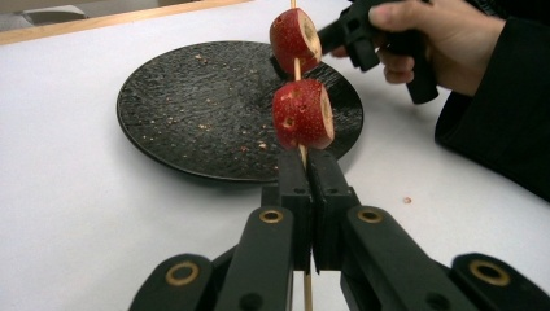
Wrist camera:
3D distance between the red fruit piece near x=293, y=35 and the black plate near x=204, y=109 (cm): 13.3
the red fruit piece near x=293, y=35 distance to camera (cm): 13.5
